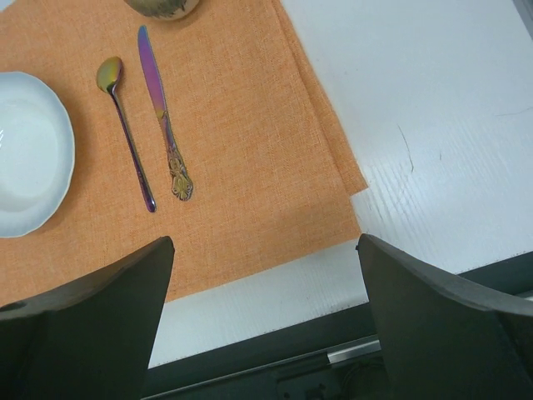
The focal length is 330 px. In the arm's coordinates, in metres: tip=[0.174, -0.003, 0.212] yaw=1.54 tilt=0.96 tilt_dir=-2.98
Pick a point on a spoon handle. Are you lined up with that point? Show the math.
Spoon handle: at (146, 195)
Spot straight below the gripper: (313, 230)
Error right in the picture ≈ -0.199 m
Error up in the picture ≈ 0.040 m
Picture right, in the arm's axes = (cos(yaw), sin(yaw)) = (cos(1.54), sin(1.54)) = (0.031, 1.000)
Picture up, in the arm's axes = (-sin(yaw), cos(yaw)) = (-1.000, 0.031)
Move = error right × picture right + error up × picture up = -0.199 × (0.031, 1.000) + 0.040 × (-1.000, 0.031) = (-0.046, -0.198) m
New position = tip + move = (0.174, -0.003) + (-0.046, -0.198) = (0.128, -0.201) m
Distance to move = √((-0.046)² + (-0.198)²) = 0.203 m
Lined up (within 0.02 m)? 0.203 ≥ 0.02, so no
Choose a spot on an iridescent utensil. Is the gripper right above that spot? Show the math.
Iridescent utensil: at (181, 183)
Spot straight below the gripper: (313, 230)
Error right in the picture ≈ -0.151 m
Error up in the picture ≈ 0.052 m
Picture right, in the arm's axes = (cos(yaw), sin(yaw)) = (cos(1.54), sin(1.54)) = (0.031, 1.000)
Picture up, in the arm's axes = (-sin(yaw), cos(yaw)) = (-1.000, 0.031)
Move = error right × picture right + error up × picture up = -0.151 × (0.031, 1.000) + 0.052 × (-1.000, 0.031) = (-0.057, -0.149) m
New position = tip + move = (0.174, -0.003) + (-0.057, -0.149) = (0.117, -0.152) m
Distance to move = √((-0.057)² + (-0.149)²) = 0.160 m
Lined up (within 0.02 m)? 0.160 ≥ 0.02, so no
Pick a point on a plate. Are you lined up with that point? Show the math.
Plate: at (36, 128)
Spot straight below the gripper: (313, 230)
Error right in the picture ≈ -0.362 m
Error up in the picture ≈ 0.130 m
Picture right, in the arm's axes = (cos(yaw), sin(yaw)) = (cos(1.54), sin(1.54)) = (0.031, 1.000)
Picture up, in the arm's axes = (-sin(yaw), cos(yaw)) = (-1.000, 0.031)
Move = error right × picture right + error up × picture up = -0.362 × (0.031, 1.000) + 0.130 × (-1.000, 0.031) = (-0.141, -0.358) m
New position = tip + move = (0.174, -0.003) + (-0.141, -0.358) = (0.033, -0.361) m
Distance to move = √((-0.141)² + (-0.358)²) = 0.385 m
Lined up (within 0.02 m)? 0.385 ≥ 0.02, so no
